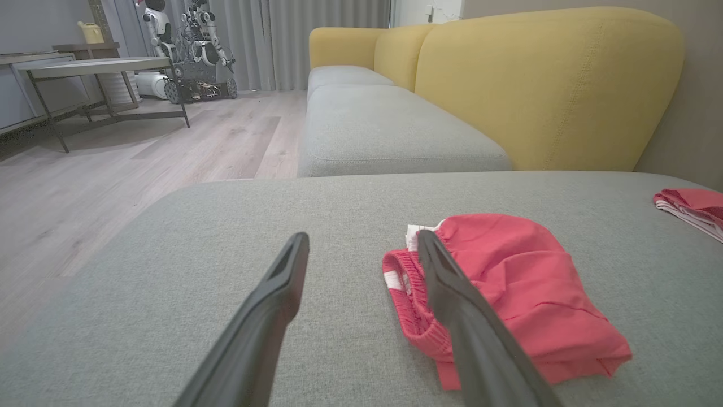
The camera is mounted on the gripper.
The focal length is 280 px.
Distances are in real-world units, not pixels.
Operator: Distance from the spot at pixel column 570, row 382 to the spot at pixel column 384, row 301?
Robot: 149 mm
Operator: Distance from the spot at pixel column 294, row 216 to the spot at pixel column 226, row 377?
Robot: 311 mm
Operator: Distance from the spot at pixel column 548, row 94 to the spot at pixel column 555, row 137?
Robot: 105 mm
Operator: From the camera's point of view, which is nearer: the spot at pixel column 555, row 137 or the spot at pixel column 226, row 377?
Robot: The spot at pixel column 226, row 377
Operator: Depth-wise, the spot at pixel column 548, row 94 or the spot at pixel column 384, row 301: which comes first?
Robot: The spot at pixel column 384, row 301
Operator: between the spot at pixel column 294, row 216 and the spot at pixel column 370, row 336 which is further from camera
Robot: The spot at pixel column 294, row 216
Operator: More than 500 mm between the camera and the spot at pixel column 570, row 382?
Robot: No
